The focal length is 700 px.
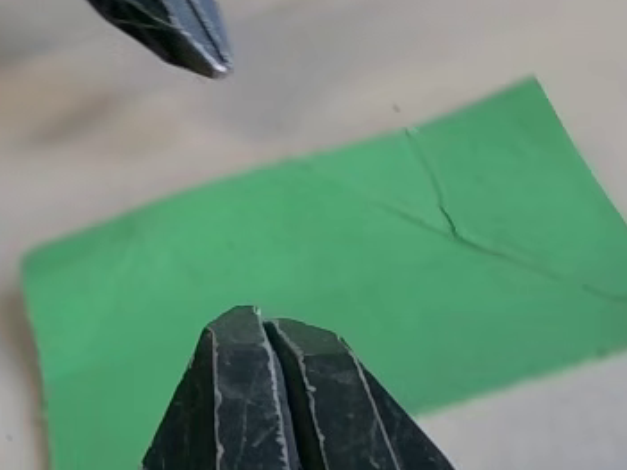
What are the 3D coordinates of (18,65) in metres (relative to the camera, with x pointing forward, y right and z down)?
(0.281, -0.124, -0.072)

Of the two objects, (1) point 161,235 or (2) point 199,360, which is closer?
(2) point 199,360

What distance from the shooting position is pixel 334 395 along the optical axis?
7.2 centimetres

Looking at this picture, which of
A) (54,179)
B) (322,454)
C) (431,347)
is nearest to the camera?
(322,454)

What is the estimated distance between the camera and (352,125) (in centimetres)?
22.9

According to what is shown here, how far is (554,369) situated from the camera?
6.66 inches

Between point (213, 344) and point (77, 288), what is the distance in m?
0.127

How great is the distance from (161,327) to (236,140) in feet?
0.248

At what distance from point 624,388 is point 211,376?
0.123m

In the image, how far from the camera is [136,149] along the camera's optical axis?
0.773 feet

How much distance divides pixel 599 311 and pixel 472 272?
0.031 metres

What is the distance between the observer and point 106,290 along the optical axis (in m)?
0.191

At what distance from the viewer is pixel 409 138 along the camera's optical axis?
224 mm

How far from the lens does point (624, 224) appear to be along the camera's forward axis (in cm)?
19.5

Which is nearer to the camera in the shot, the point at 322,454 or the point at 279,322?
the point at 322,454

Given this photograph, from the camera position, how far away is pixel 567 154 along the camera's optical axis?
0.212m

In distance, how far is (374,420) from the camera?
71 mm

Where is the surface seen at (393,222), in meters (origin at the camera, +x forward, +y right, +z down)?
(0.202, 0.022, -0.003)

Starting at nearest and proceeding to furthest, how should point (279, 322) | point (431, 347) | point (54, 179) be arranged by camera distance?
point (279, 322) < point (431, 347) < point (54, 179)

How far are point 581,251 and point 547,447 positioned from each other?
57 millimetres

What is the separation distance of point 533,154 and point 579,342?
6.3cm

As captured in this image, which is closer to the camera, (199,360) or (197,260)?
(199,360)

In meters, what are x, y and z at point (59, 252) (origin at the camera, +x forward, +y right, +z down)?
(0.200, -0.075, 0.005)
